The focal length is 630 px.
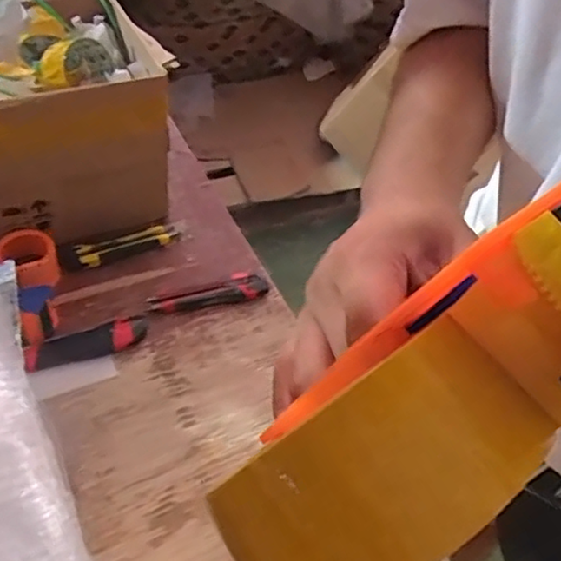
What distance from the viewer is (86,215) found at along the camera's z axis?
2.728ft

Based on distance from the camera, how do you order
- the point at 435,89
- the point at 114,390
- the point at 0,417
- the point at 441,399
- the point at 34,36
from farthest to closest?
the point at 34,36
the point at 114,390
the point at 0,417
the point at 435,89
the point at 441,399

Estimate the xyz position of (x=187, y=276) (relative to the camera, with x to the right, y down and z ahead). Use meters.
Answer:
(-0.124, -0.005, 0.827)

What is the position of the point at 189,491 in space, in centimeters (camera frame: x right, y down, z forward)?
(-9.0, 20.7, 63.3)

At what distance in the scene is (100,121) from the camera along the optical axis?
73.2cm

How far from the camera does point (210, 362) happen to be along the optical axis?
745 millimetres

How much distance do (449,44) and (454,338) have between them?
0.807 ft

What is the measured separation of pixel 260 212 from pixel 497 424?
67.95 inches

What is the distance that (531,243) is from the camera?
173 millimetres

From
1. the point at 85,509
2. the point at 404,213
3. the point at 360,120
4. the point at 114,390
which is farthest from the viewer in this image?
the point at 360,120

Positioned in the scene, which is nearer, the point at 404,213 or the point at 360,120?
the point at 404,213

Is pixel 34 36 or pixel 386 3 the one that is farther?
pixel 386 3

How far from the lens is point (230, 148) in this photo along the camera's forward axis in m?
2.05

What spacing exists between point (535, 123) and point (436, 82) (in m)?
0.06

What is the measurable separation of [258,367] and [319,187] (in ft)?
4.17

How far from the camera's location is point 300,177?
1954 mm

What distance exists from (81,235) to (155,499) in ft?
1.27

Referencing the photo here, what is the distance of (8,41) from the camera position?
0.79 m

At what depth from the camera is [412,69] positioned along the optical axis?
1.276 ft

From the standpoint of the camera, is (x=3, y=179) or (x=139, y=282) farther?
(x=139, y=282)

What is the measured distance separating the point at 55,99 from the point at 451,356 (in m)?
0.61

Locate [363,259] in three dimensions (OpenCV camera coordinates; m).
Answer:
(0.032, -0.009, 0.249)

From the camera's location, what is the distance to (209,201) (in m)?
0.95
